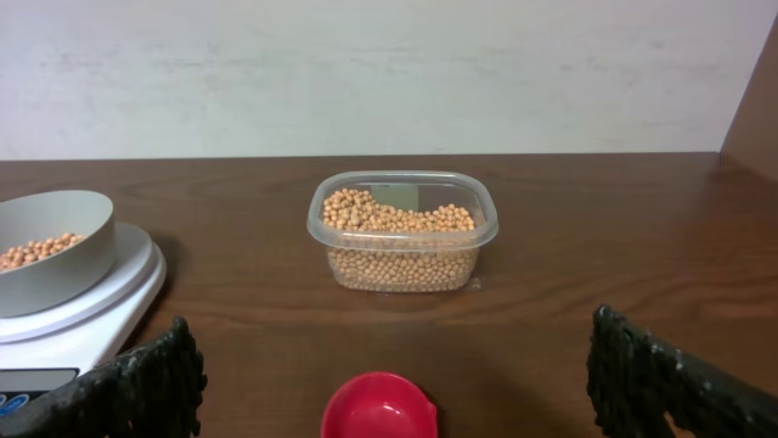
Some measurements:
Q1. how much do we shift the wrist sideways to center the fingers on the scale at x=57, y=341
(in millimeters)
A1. Close to 235 millimeters left.

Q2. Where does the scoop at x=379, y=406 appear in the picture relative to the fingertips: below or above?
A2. The scoop at x=379, y=406 appears below the fingertips in the picture.

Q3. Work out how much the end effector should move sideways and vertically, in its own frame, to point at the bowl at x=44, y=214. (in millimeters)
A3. You'd move 293 millimeters left and 66 millimeters down.

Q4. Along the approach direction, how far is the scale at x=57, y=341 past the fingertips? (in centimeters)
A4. 14.3 centimeters ahead.

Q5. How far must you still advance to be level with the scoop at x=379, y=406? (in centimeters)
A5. 9.5 centimeters ahead.

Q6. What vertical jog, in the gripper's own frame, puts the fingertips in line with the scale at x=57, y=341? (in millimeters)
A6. Go 125 millimeters down.

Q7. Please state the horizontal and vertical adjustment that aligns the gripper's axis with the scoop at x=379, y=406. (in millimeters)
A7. Move 4 millimeters left and 129 millimeters down.

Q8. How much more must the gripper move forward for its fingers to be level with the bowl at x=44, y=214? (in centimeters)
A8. About 23.1 centimeters, forward only.

